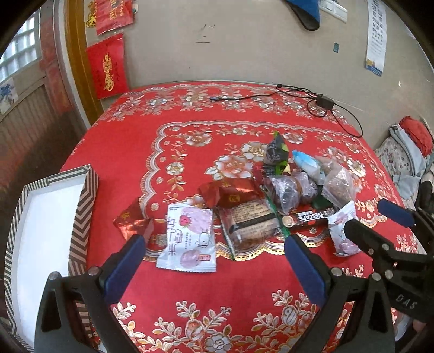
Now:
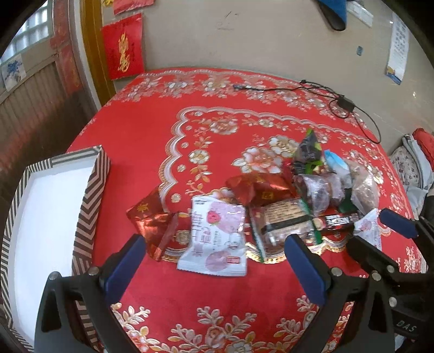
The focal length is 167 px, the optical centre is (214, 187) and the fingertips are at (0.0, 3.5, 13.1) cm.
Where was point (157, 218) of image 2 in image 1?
[136, 223]
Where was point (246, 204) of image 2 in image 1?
[213, 207]
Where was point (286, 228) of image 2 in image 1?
[252, 226]
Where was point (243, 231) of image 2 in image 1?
[212, 231]
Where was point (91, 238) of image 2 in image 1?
[84, 245]
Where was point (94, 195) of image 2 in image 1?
[86, 207]
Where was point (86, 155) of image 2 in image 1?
[77, 173]
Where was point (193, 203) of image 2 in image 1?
[168, 209]
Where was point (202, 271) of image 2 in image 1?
[177, 268]
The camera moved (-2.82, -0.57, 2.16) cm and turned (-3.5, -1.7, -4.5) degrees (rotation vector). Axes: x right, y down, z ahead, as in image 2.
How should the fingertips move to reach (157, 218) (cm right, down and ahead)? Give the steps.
In image 1: (136, 223)
Lens distortion: too large to triangulate
Depth ≈ 13.9 cm
Right of the camera ≈ -5.0 cm
Down from the camera ≈ 2.7 cm
From the fingertips = (right, down, depth) - fingertips = (-5.0, 2.7, 13.9) - (0.0, 3.5, 13.1) = (-5.0, -0.8, 0.8) cm
Between the fingers? maybe
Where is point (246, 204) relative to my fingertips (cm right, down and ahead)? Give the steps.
In image 1: (213, 207)
Lens distortion: small
With the camera's turn undone = (213, 207) rotated by (3.5, 1.7, 4.5) degrees = (217, 197)
Parallax in x = 217 - 246 = -29 px
Pixels from centre = 217 - 214 = 3 px
Depth = (focal length · move right - pixels from centre · move ahead) / parallax = (167 · (-2.82) - 3 · 2.16) / (-29) = (-470.94 - 6.48) / (-29) = -477.42 / (-29) = 16.5 cm
Right of the camera = (x - centre x) · depth / focal length = (246 - 214) · 16.5 / 167 = 3.2 cm
Down from the camera = (y - centre y) · depth / focal length = (204 - 187) · 16.5 / 167 = 1.7 cm
From the fingertips = (right, down, depth) - fingertips = (3.2, 1.7, 16.5) - (0.0, 3.5, 13.1) = (3.2, -1.8, 3.4) cm
Between the fingers? no
